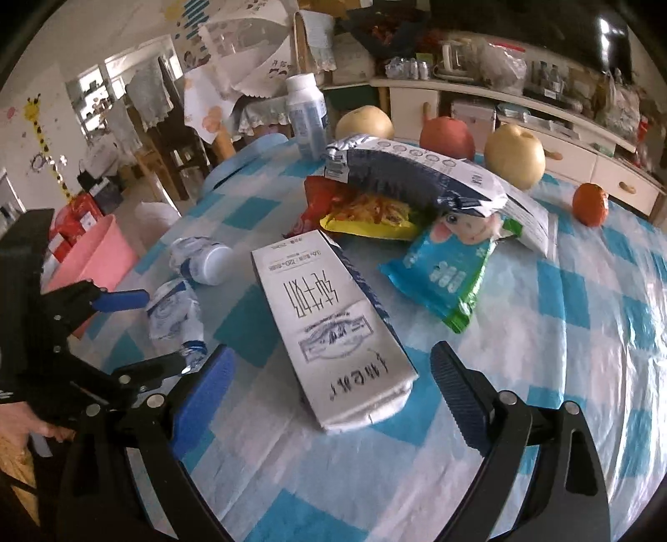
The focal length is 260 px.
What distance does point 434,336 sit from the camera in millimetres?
153

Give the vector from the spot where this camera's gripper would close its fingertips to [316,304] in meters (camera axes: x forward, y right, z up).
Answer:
(0.015, -0.012, 0.020)

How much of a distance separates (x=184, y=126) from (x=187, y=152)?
0.761ft

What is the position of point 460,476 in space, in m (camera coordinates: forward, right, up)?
(0.093, 0.066, -0.107)

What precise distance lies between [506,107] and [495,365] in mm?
1291

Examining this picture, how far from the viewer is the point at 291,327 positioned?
13.5 centimetres

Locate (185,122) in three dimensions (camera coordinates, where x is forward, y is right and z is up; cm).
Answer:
(92.1, -72.4, 74.1)

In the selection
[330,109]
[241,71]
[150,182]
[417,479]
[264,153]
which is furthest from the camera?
[150,182]

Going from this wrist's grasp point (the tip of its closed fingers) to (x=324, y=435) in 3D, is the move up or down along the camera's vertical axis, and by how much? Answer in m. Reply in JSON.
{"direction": "down", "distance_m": 0.053}

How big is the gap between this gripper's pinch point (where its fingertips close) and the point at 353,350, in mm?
9

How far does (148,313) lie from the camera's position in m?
0.179

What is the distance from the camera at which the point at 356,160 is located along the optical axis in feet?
0.571

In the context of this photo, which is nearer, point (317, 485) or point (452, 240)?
point (317, 485)

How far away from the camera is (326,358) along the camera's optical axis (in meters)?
0.123

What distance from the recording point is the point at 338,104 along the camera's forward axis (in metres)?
1.252

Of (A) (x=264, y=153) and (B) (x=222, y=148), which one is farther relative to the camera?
(B) (x=222, y=148)

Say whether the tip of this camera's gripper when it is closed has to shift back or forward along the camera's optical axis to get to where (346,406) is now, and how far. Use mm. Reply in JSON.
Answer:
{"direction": "back", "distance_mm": 22}

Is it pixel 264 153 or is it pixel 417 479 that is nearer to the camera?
pixel 417 479

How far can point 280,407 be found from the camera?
0.140 m

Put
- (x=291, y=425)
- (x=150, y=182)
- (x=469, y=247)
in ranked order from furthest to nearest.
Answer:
(x=150, y=182) → (x=469, y=247) → (x=291, y=425)

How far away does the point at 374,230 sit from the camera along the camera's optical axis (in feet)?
0.633

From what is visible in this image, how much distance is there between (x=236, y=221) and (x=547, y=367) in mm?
329

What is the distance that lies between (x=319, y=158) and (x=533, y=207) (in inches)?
11.44

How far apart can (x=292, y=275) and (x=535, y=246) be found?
0.194 metres

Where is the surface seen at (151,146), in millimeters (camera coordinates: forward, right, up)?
(1165, -1168, 826)

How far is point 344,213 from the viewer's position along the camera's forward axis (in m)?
0.198

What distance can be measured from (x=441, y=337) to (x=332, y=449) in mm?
95
